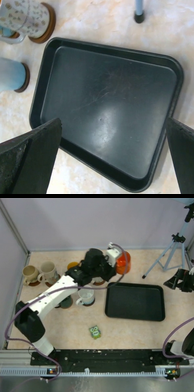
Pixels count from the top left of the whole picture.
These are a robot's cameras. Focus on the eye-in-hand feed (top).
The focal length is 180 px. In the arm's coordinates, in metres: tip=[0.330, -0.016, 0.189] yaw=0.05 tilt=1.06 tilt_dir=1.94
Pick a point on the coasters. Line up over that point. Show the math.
Coasters: pixel (51, 24)
Spot straight below the gripper: (165, 120)
Error right in the picture ~ -0.281 m
Error up in the picture ~ 0.241 m
Picture right, in the arm's axes = (cos(yaw), sin(yaw)) = (cos(0.05), sin(0.05)) = (0.999, 0.050)
Picture up, in the arm's axes = (-sin(yaw), cos(yaw)) = (-0.050, 0.999)
Move = error right * picture right + error up * picture up = -0.281 * (0.999, 0.050) + 0.241 * (-0.050, 0.999) = (-0.293, 0.227) m
Target = tip + move = (0.330, -0.016) + (-0.293, 0.227) = (0.037, 0.211) m
Length of the move = sqrt((-0.293)**2 + 0.227**2) = 0.371 m
Lined up to begin with (within 0.02 m)? 0.371 >= 0.02, so no
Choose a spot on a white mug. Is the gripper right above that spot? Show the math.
White mug: pixel (1, 75)
Spot straight below the gripper: (165, 120)
Error right in the picture ~ -0.385 m
Error up in the picture ~ 0.108 m
Picture right, in the arm's axes = (cos(yaw), sin(yaw)) = (cos(0.05), sin(0.05)) = (0.999, 0.050)
Picture up, in the arm's axes = (-sin(yaw), cos(yaw)) = (-0.050, 0.999)
Move = error right * picture right + error up * picture up = -0.385 * (0.999, 0.050) + 0.108 * (-0.050, 0.999) = (-0.390, 0.089) m
Target = tip + move = (0.330, -0.016) + (-0.390, 0.089) = (-0.060, 0.073) m
Length of the move = sqrt((-0.390)**2 + 0.089**2) = 0.400 m
Lined up (within 0.02 m)? 0.400 >= 0.02, so no
